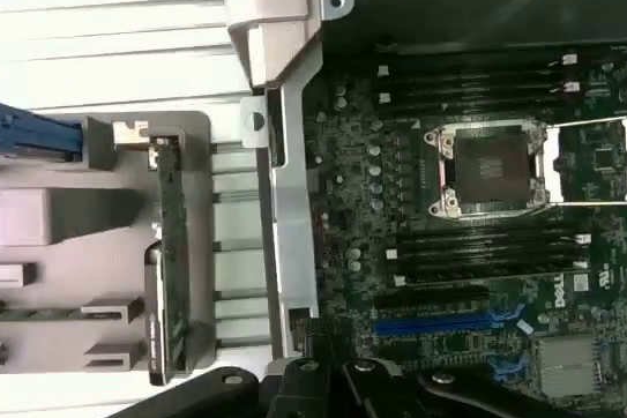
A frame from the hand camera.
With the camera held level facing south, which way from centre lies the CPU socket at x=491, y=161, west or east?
west
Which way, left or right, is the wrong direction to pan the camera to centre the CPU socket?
left
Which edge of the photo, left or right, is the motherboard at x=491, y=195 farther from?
left
